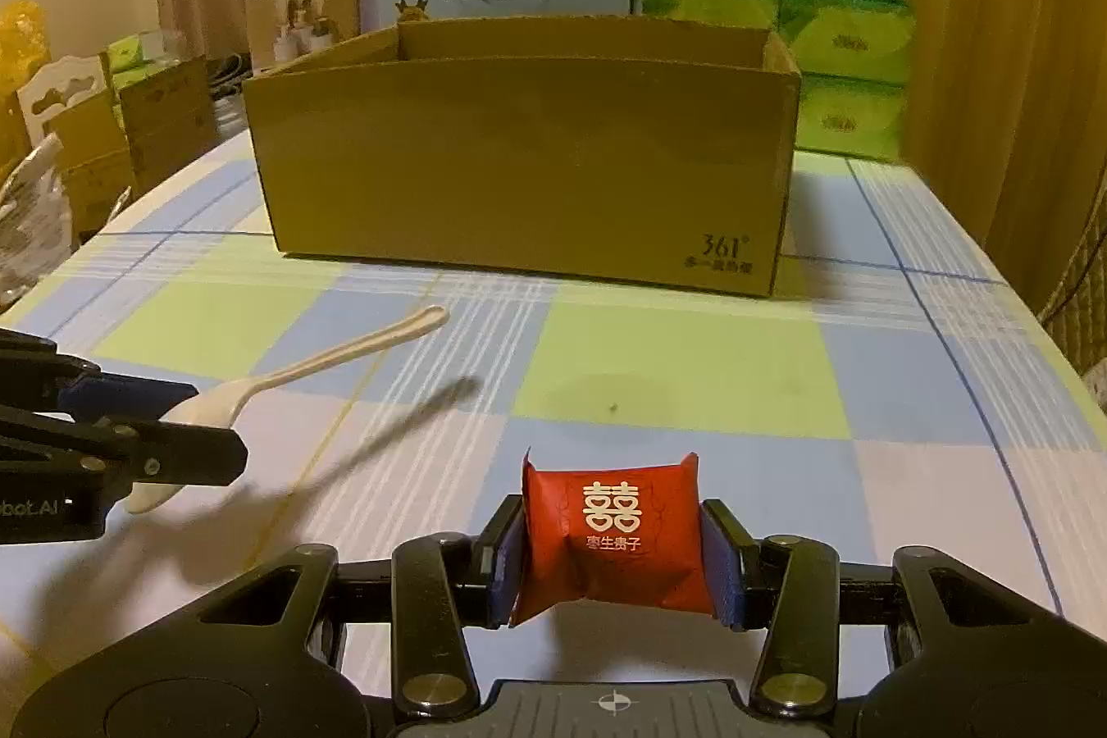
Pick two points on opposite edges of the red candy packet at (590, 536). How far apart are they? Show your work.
Actual span ≈ 3.1 cm
Edge pixels: (528, 540), (699, 531)
Span in pixels = √((699 − 528)² + (540 − 531)²) = 171 px
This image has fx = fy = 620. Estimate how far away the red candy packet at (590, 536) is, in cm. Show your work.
Distance from the camera = focal length × actual span / span in pixels = 620 × 3.1 / 171 = 11.2 cm
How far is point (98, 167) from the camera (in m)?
0.91
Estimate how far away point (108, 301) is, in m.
0.34
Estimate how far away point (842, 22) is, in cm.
48.1
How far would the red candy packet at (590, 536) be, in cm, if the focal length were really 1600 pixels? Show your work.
Distance from the camera = focal length × actual span / span in pixels = 1600 × 3.1 / 171 = 29.0 cm
